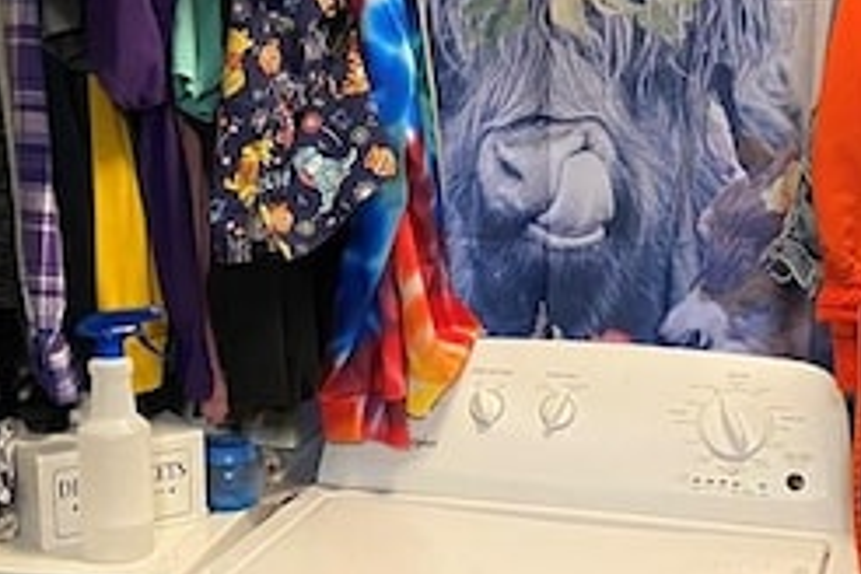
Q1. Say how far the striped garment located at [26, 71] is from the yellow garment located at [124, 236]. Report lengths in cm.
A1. 22.7 cm.

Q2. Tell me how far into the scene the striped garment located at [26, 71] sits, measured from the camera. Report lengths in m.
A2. 2.433 m.

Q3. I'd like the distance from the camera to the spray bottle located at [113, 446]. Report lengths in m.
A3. 2.419 m.

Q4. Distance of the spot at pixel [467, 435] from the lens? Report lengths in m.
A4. 2.708 m.

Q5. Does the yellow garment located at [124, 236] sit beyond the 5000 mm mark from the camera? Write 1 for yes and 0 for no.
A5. 0

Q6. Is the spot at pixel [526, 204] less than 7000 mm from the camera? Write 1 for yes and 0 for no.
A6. 1

